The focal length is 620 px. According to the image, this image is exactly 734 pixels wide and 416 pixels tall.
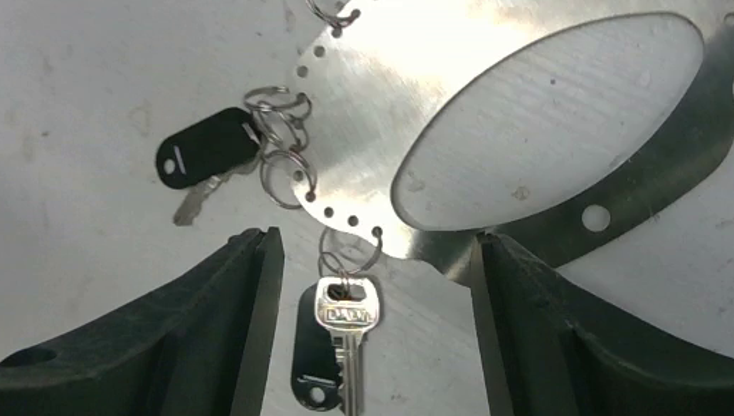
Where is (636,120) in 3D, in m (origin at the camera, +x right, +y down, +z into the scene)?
(0.089, -0.029, 0.198)

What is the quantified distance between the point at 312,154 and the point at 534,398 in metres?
0.148

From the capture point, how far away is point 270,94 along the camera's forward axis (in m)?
0.235

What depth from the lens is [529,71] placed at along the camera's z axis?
8.13 inches

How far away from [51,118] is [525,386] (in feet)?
0.781

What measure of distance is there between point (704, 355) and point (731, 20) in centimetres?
15.1

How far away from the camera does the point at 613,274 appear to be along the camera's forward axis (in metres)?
0.205

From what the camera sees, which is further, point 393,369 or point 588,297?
point 393,369

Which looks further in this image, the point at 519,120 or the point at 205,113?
the point at 205,113

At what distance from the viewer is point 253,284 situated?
12.6 cm

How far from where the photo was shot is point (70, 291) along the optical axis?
271 millimetres

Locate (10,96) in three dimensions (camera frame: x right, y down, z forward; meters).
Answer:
(-0.157, -0.049, 0.272)

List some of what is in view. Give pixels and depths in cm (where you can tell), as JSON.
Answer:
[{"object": "keyring", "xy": [458, 24]}, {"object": "black tag", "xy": [313, 359], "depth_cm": 23.8}]

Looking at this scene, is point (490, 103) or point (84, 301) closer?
point (490, 103)

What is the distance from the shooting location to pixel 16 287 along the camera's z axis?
0.280m

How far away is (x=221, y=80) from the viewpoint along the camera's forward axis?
24.1 centimetres

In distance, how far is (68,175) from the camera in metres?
0.266

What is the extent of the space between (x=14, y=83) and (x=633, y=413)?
0.941 feet
